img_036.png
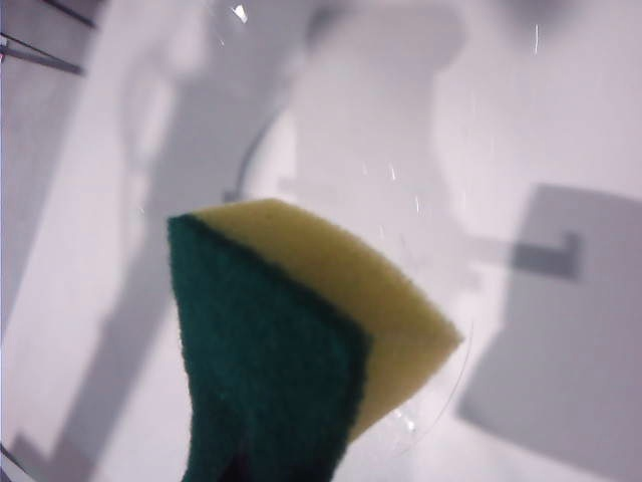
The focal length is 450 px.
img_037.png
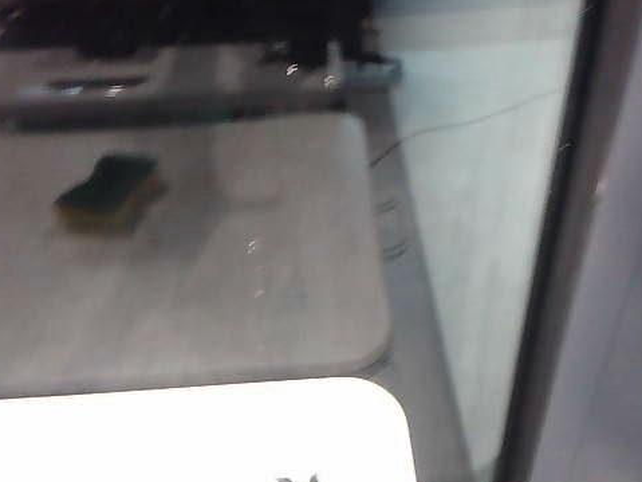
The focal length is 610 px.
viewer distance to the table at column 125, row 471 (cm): 44.0
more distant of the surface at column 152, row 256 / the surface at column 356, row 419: surface at column 152, row 256
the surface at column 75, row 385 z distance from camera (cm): 50.5
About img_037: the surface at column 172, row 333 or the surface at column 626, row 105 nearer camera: surface at column 626, row 105
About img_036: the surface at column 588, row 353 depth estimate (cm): 16.6
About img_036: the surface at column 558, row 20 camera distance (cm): 18.6
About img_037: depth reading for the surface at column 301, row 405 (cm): 47.2
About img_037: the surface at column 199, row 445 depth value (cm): 45.2
